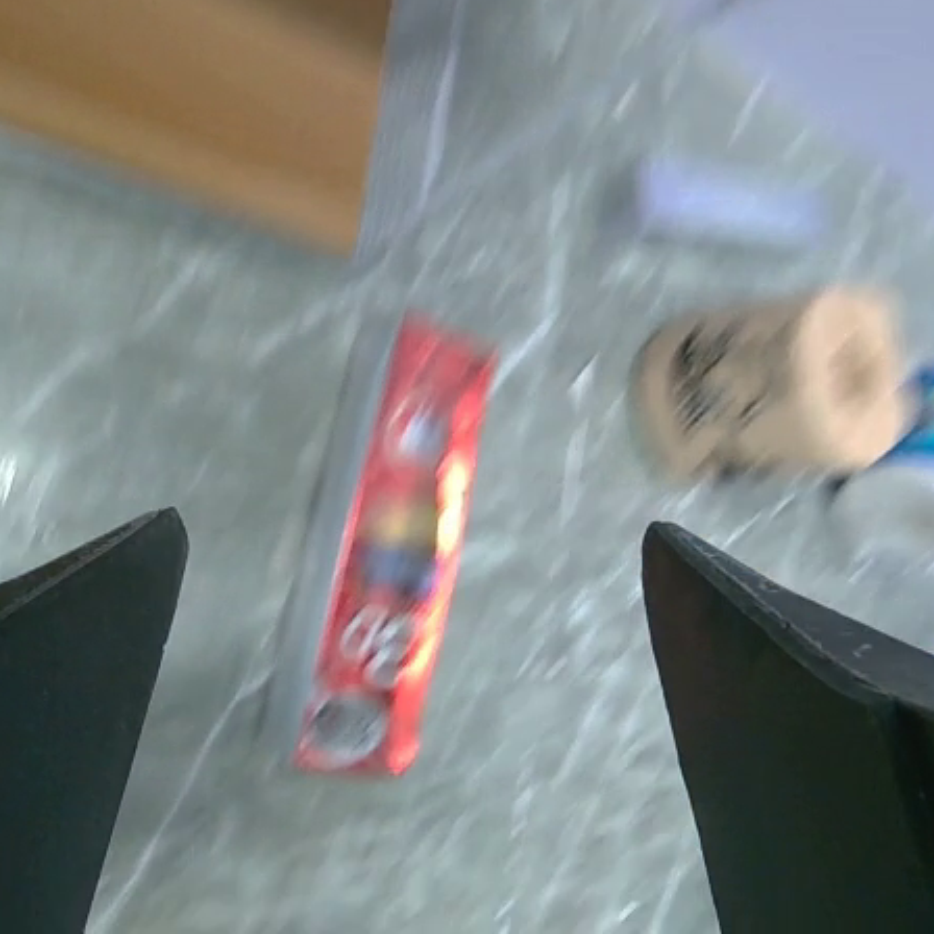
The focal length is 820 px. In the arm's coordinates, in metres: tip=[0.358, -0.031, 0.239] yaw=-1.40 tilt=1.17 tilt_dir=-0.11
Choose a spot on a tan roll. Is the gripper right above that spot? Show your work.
Tan roll: pixel (789, 382)
Where the gripper would land: (132, 574)
Offset right in the picture ≈ 0.283 m
Offset up in the picture ≈ 0.100 m
Picture right, in the arm's axes = (cos(yaw), sin(yaw)) = (cos(-1.40), sin(-1.40)) = (0.170, -0.985)
Picture up, in the arm's axes = (-sin(yaw), cos(yaw)) = (0.985, 0.170)
Move = offset right * picture right + offset up * picture up = 0.283 * (0.170, -0.985) + 0.100 * (0.985, 0.170) = (0.147, -0.262) m
Target = tip + move = (0.358, -0.031) + (0.147, -0.262) = (0.505, -0.293) m
Distance to move = sqrt(0.147^2 + (-0.262)^2) = 0.300 m
Lined up (within 0.02 m)? 0.300 >= 0.02, so no
